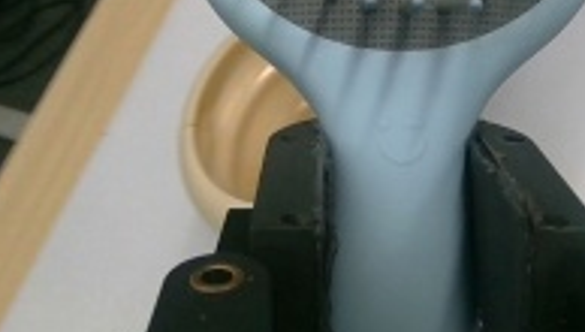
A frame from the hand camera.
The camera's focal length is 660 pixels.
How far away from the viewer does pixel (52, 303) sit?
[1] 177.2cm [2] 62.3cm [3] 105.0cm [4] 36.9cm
4
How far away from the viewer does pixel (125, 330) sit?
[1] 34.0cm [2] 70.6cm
1
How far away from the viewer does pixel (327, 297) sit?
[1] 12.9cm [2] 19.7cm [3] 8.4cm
3
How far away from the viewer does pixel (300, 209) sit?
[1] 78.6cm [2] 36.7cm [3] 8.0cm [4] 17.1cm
3
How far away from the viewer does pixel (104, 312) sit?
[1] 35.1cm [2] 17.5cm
1
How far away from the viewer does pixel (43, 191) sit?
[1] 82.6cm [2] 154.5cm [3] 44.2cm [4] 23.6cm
3
